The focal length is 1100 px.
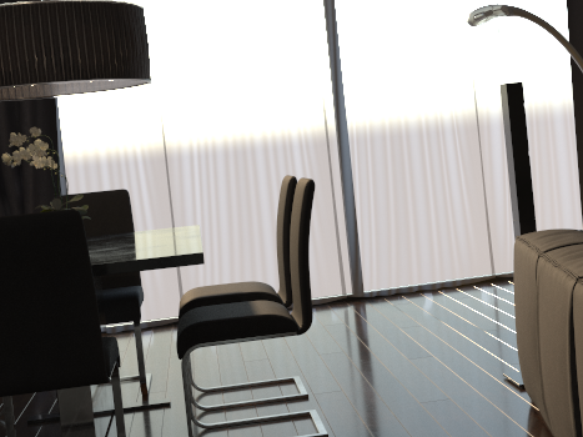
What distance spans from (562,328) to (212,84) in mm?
4605

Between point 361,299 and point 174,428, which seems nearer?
point 174,428

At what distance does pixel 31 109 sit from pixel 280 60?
5.43 ft

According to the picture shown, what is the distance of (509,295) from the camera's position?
23.2ft

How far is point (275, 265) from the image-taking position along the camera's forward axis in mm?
7423

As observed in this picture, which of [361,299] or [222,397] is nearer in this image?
[222,397]

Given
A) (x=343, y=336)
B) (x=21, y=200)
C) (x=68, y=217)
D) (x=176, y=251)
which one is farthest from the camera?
(x=21, y=200)

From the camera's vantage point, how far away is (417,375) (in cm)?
502

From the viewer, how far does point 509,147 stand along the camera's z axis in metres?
4.59

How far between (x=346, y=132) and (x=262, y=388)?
2.79 metres

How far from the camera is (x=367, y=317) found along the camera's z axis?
6.81 m

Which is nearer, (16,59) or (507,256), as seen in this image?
(16,59)

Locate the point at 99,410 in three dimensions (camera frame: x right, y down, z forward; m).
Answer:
(-0.74, 0.74, 4.38)

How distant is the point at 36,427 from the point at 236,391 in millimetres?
888

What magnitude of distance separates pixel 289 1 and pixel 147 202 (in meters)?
1.65

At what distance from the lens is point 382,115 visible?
7502mm

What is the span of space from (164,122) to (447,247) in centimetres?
214

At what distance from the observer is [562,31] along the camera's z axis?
781 cm

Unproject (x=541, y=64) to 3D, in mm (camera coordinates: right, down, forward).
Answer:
(1791, -1105, 7735)

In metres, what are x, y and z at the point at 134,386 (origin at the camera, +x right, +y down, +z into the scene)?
(-0.77, 0.82, 5.50)

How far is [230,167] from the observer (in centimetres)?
734

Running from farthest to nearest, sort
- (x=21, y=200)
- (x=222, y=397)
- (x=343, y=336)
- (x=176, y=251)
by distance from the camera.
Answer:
(x=21, y=200)
(x=343, y=336)
(x=222, y=397)
(x=176, y=251)

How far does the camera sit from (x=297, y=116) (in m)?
7.39
